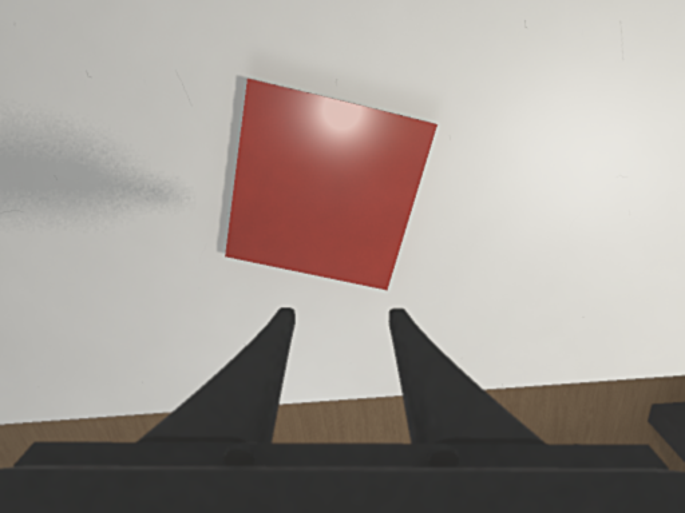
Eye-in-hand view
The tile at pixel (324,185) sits 227mm from the camera.
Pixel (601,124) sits 221mm from the camera.
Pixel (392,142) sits 218mm from the camera.
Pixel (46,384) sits 292mm from the camera.
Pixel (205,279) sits 259mm from the camera.
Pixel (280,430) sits 1481mm from the camera.
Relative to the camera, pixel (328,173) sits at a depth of 224mm.
